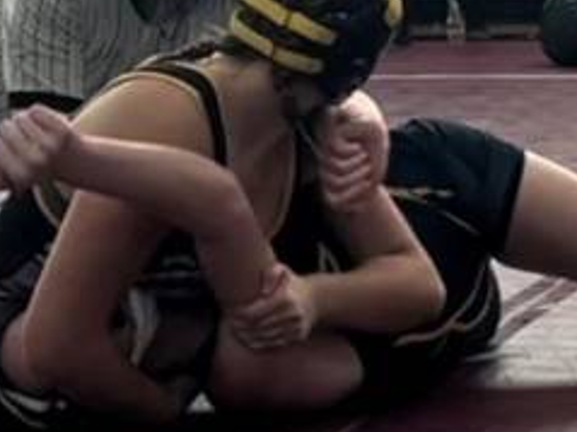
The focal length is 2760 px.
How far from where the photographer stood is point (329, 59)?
151 inches

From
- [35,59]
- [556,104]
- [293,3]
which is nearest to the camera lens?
[293,3]

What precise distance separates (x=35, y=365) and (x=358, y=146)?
0.57 m

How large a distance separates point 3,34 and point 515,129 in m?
3.86

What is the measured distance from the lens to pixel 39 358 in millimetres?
3964

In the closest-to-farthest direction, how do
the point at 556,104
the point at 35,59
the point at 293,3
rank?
the point at 293,3, the point at 35,59, the point at 556,104

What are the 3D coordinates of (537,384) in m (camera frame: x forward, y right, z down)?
(4.55, 0.41, 0.28)

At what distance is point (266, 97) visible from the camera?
390cm

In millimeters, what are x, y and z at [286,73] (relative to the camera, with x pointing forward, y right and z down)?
(3857, -3, -199)

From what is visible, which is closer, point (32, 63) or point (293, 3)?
point (293, 3)

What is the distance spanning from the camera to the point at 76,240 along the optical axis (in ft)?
12.6

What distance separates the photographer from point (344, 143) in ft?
13.0

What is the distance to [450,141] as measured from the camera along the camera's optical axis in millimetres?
4555

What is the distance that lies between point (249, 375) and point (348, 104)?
1.46 feet

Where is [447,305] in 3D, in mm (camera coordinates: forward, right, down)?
(4488, 258, 144)

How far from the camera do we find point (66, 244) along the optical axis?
3858 millimetres

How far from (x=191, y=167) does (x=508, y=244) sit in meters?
0.99

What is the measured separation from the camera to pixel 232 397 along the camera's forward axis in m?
4.23

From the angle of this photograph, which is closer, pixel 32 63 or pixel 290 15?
pixel 290 15

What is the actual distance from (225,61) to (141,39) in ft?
2.87

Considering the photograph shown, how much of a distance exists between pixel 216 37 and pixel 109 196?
680 millimetres

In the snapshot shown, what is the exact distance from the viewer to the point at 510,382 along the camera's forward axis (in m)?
4.58

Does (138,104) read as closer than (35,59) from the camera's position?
Yes
